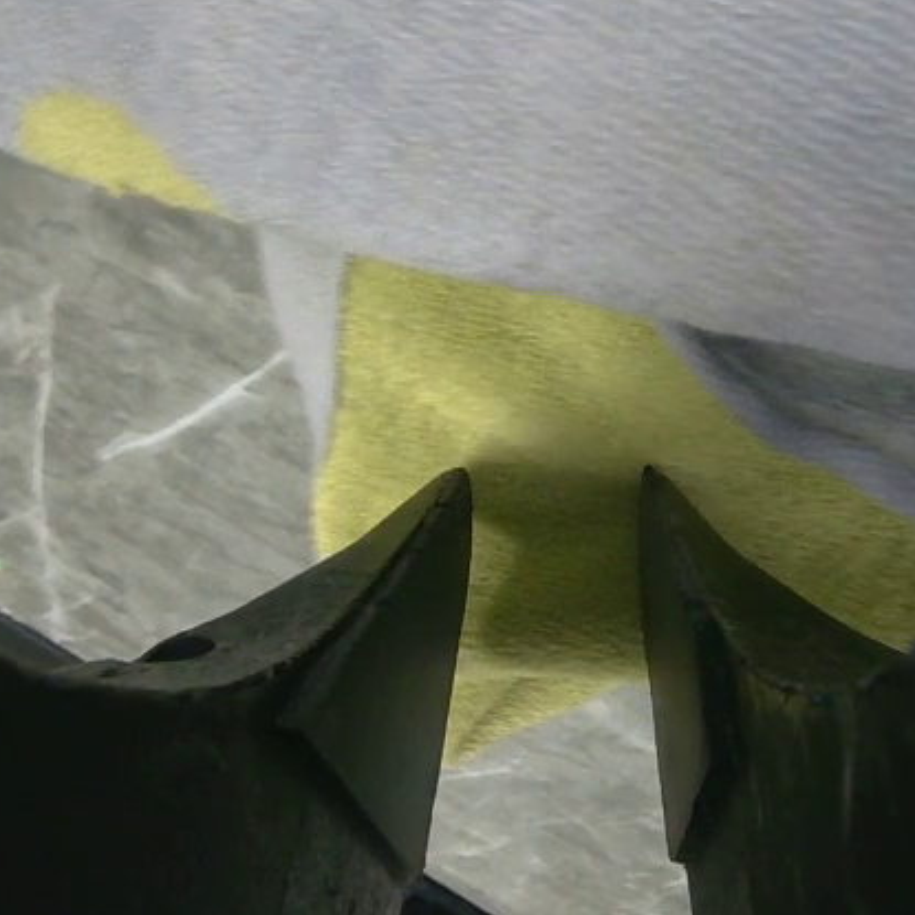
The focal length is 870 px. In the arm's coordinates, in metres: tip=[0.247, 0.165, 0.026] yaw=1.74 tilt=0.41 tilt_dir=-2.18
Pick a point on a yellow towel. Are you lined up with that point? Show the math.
Yellow towel: at (547, 393)
Going straight down, the gripper lands at: (550, 495)
Offset right in the picture ≈ 0.001 m
Offset up in the picture ≈ 0.021 m
Picture right, in the arm's axes = (cos(yaw), sin(yaw)) = (cos(1.74), sin(1.74)) = (-0.168, 0.986)
Picture up, in the arm's axes = (-sin(yaw), cos(yaw)) = (-0.986, -0.168)
Move = offset right × picture right + offset up × picture up = 0.001 × (-0.168, 0.986) + 0.021 × (-0.986, -0.168) = (-0.021, -0.003) m
New position = tip + move = (0.247, 0.165) + (-0.021, -0.003) = (0.226, 0.162) m
Length of the move = √((-0.021)² + (-0.003)²) = 0.021 m
Lined up (within 0.02 m)? 0.021 ≥ 0.02, so no
